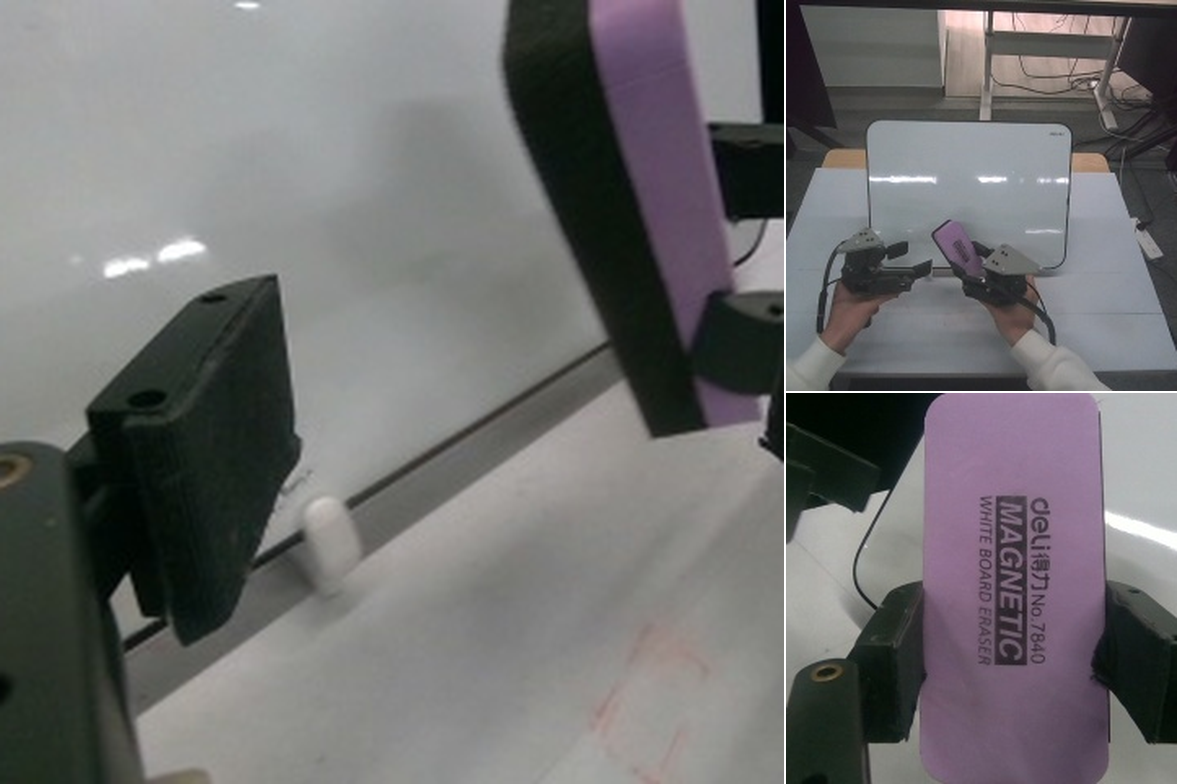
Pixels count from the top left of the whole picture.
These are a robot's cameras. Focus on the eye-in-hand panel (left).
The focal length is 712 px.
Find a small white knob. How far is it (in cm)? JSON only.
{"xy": [328, 540], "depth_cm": 18.5}
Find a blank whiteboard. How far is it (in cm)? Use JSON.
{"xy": [129, 135], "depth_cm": 14.5}
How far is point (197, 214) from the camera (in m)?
0.157
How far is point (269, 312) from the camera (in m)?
0.099
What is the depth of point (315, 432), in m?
0.186
